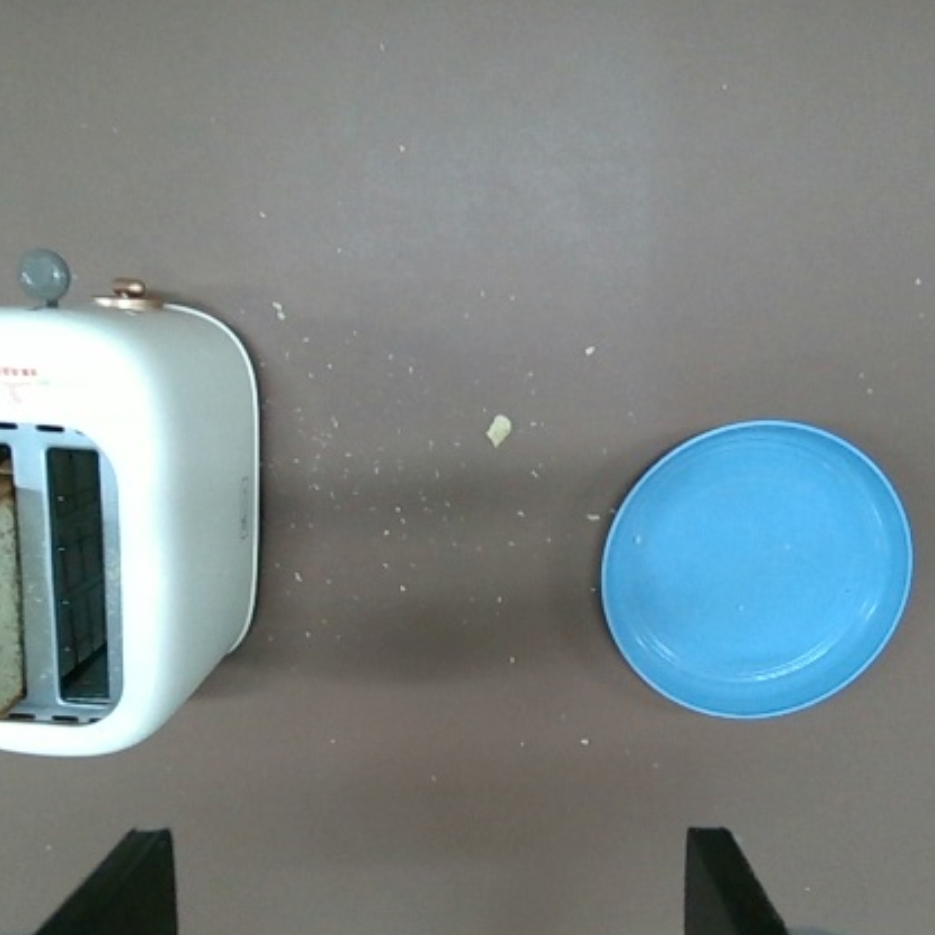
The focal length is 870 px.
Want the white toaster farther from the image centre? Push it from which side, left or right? right
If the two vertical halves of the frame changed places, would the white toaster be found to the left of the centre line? no
